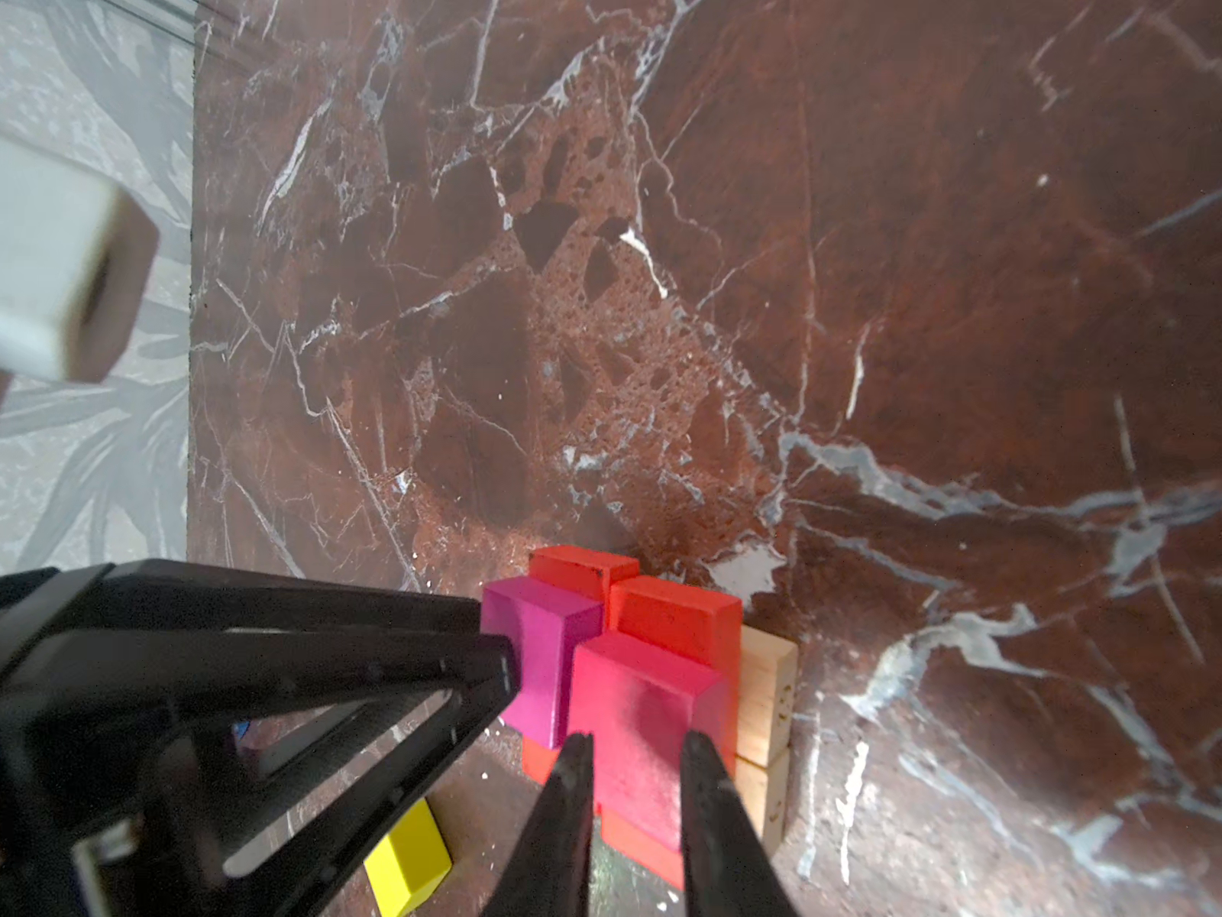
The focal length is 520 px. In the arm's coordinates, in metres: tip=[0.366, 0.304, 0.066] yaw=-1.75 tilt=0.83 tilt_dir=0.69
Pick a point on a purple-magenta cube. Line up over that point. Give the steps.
Purple-magenta cube: pixel (543, 635)
Spot straight below the gripper: (651, 740)
Error right in the image ≈ -0.032 m
Error up in the image ≈ 0.013 m
Image right, in the arm's axes = (cos(yaw), sin(yaw)) = (cos(-1.75), sin(-1.75)) = (-0.178, -0.984)
Image up, in the arm's axes = (-sin(yaw), cos(yaw)) = (0.984, -0.178)
Move = error right * image right + error up * image up = -0.032 * (-0.178, -0.984) + 0.013 * (0.984, -0.178) = (0.018, 0.029) m
Goal = tip + move = (0.366, 0.304) + (0.018, 0.029) = (0.384, 0.333) m
Distance to move = sqrt(0.018^2 + 0.029^2) = 0.034 m
Already lined up (within 0.02 m)? 0.034 >= 0.02, so no
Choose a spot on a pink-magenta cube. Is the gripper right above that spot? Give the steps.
Pink-magenta cube: pixel (638, 682)
Spot straight below the gripper: (651, 740)
Error right in the image ≈ -0.003 m
Error up in the image ≈ 0.010 m
Image right, in the arm's axes = (cos(yaw), sin(yaw)) = (cos(-1.75), sin(-1.75)) = (-0.178, -0.984)
Image up, in the arm's axes = (-sin(yaw), cos(yaw)) = (0.984, -0.178)
Move = error right * image right + error up * image up = -0.003 * (-0.178, -0.984) + 0.010 * (0.984, -0.178) = (0.010, 0.001) m
Goal = tip + move = (0.366, 0.304) + (0.010, 0.001) = (0.376, 0.305) m
Distance to move = sqrt(0.010^2 + 0.001^2) = 0.010 m
Lined up (within 0.02 m)? 0.010 < 0.02, so yes
